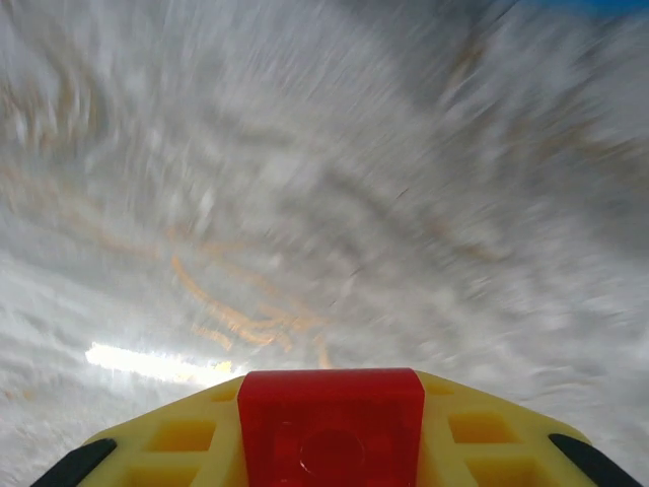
**How far apart, point to point, are pixel (234, 358) and pixel (421, 420), in cm?**
11.6

**How far apart, point to point, are pixel (47, 263) and the red brick at (331, 426), in cm?**
15.2

**How far apart, point to point, are pixel (323, 428) and pixel (599, 370), in cm?**
16.2

**How far apart, point to point, are pixel (390, 35) and pixel (226, 218), in cm?**
9.7

**Tell me whether pixel (599, 370) is closer to the camera than the red brick at (331, 426). Answer yes or no.**
no

